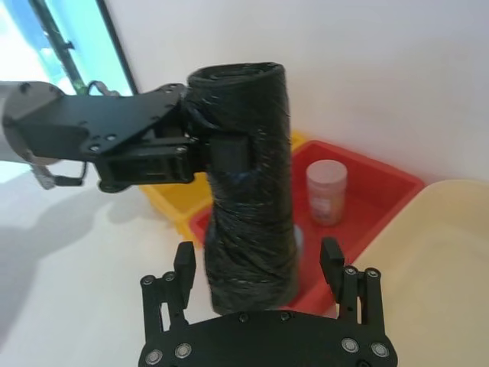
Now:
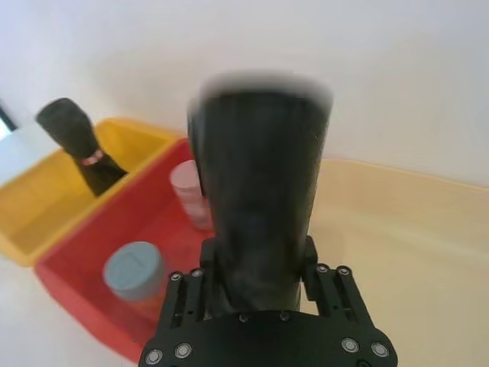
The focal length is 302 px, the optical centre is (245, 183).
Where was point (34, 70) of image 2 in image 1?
[183, 65]
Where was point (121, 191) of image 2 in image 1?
hidden
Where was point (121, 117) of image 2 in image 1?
hidden
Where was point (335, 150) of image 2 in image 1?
[476, 172]
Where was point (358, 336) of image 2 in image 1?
on the gripper
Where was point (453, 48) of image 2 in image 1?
out of view
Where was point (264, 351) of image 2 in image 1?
on the gripper
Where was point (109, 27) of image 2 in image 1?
[270, 34]
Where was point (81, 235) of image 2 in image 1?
hidden
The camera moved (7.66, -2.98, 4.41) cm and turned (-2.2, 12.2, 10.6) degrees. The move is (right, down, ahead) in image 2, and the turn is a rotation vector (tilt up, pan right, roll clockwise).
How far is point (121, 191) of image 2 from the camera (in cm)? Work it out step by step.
In image 1: hidden, so can't triangulate
Depth ≈ 36.3 cm
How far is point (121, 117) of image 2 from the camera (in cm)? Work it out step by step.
In image 1: hidden, so can't triangulate
Depth ≈ 51.5 cm
